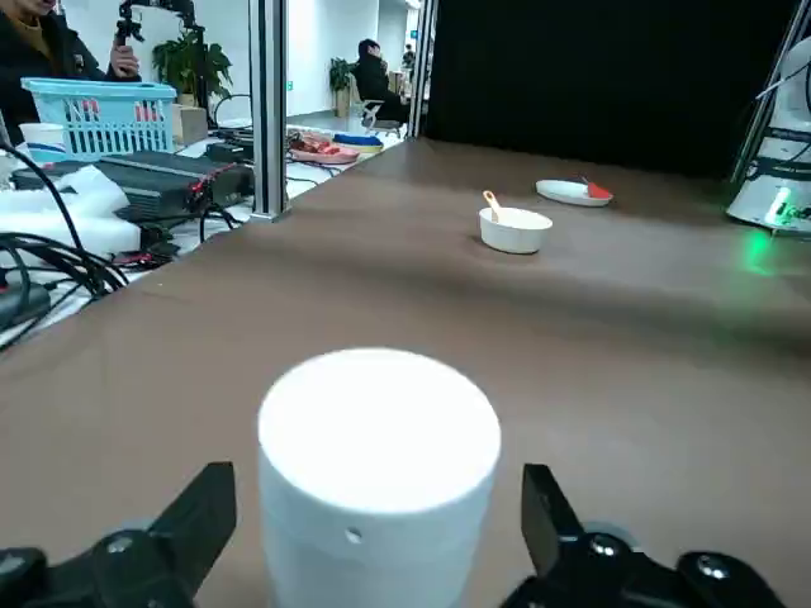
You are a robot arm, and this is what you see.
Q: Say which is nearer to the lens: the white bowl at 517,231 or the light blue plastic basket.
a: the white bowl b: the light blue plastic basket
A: a
